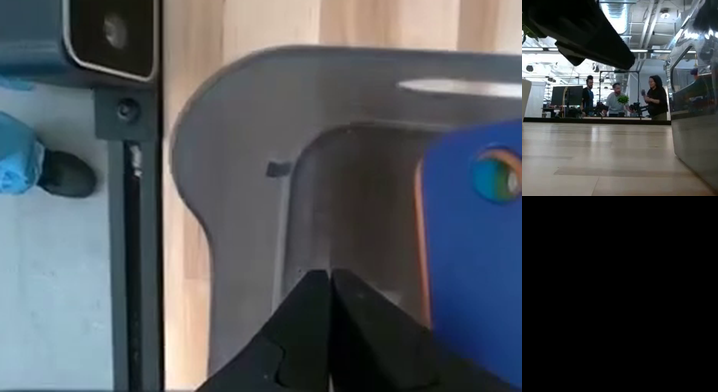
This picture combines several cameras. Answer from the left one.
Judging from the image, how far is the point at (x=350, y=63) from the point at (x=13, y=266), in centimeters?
125 cm
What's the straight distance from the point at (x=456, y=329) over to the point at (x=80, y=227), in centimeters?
112 cm
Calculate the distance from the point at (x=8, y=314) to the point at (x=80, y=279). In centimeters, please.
22 cm
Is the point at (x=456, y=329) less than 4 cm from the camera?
no
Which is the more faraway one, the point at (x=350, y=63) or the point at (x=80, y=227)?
the point at (x=80, y=227)
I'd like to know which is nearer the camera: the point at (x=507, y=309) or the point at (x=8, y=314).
the point at (x=507, y=309)
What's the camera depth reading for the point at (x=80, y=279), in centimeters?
113 cm
